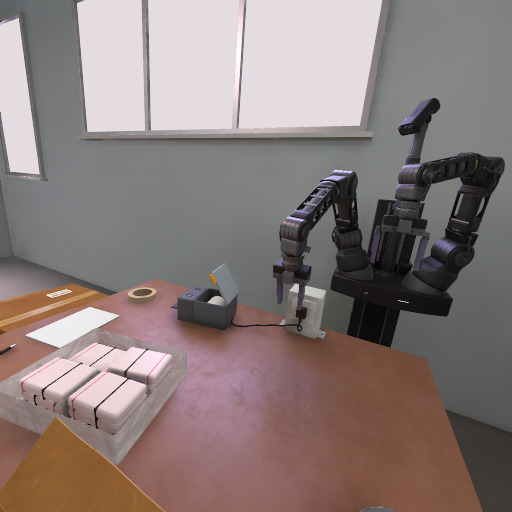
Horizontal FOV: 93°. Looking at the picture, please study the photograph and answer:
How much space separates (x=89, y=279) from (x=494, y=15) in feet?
12.775

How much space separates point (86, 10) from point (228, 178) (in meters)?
2.035

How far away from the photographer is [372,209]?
4.920ft

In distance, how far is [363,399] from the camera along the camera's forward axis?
0.618 meters

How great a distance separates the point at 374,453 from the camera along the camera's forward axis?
1.597ft

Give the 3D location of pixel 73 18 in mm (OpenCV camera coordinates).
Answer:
(-1645, -2140, 2163)

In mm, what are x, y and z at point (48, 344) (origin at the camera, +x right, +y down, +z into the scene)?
(-611, 261, 707)

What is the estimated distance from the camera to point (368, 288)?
100.9 centimetres

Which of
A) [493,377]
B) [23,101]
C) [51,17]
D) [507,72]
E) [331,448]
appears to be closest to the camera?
[331,448]

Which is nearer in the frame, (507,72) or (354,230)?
(354,230)

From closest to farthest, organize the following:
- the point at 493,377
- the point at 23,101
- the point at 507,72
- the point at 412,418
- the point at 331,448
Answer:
1. the point at 331,448
2. the point at 412,418
3. the point at 507,72
4. the point at 493,377
5. the point at 23,101

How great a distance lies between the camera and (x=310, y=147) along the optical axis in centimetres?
158.0

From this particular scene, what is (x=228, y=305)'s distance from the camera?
2.797ft

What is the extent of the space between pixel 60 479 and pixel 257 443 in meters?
0.330

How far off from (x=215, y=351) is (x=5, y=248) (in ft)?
14.882

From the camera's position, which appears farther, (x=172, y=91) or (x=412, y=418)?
(x=172, y=91)

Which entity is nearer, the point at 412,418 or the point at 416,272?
the point at 412,418

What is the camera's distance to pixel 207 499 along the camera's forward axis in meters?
0.391

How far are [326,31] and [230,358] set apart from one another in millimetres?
1831

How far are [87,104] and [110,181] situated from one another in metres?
0.747

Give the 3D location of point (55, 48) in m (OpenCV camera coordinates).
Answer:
(-1.996, -2.066, 2.390)

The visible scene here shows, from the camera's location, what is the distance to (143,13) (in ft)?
6.091

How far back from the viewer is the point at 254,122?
169.0cm
